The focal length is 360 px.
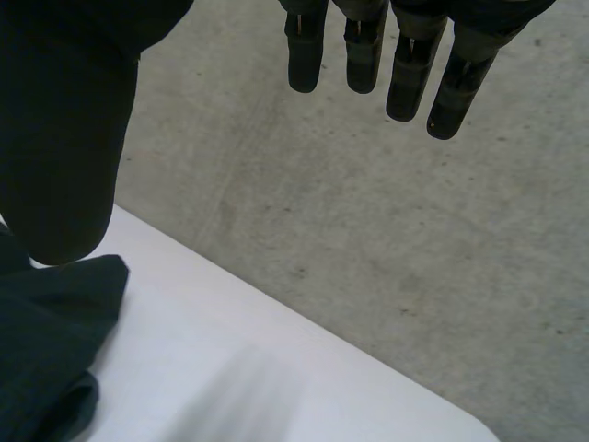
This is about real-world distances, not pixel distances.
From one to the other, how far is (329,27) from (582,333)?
2.204ft

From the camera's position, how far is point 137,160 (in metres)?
0.74

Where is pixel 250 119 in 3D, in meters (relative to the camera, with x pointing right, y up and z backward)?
(-0.076, 0.185, -0.679)

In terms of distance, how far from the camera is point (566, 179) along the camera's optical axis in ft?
1.89

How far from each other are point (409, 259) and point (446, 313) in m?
0.12

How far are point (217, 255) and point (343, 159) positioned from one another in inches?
12.23

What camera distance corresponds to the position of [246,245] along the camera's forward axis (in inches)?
28.06

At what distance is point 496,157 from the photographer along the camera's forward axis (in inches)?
23.43

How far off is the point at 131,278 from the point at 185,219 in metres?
0.20

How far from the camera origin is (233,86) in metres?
0.68

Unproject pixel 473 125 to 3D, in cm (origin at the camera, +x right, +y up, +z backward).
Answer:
(30.2, 15.3, -59.7)

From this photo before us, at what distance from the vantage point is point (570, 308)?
0.60 metres

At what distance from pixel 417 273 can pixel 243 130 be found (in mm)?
413

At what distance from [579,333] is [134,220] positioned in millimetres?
833

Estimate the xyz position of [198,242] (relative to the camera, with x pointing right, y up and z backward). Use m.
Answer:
(-0.188, -0.050, -0.734)

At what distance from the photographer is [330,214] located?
669 mm

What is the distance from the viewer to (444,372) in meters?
0.66

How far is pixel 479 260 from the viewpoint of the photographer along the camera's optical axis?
622 millimetres
